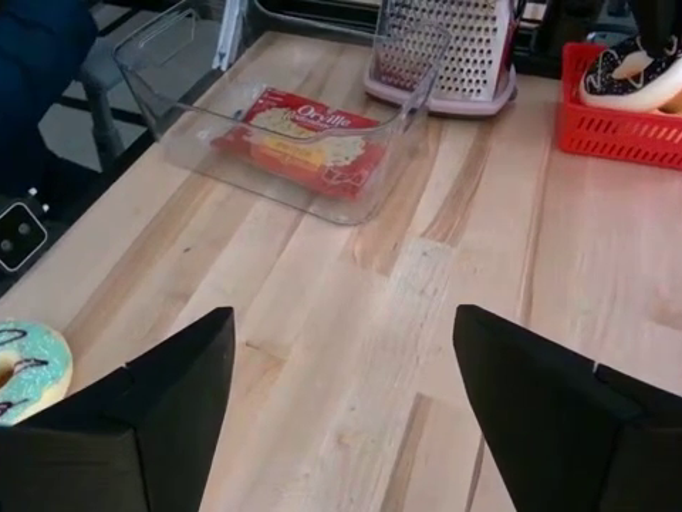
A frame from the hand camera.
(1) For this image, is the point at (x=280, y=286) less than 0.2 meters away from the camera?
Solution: no
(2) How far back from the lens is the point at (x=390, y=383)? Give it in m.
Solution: 0.308 meters
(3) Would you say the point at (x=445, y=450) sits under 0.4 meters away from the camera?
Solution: yes
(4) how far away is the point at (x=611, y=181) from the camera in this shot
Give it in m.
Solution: 0.429 meters
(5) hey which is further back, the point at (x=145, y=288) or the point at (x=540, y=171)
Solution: the point at (x=540, y=171)
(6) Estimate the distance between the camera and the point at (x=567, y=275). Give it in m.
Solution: 0.363 meters
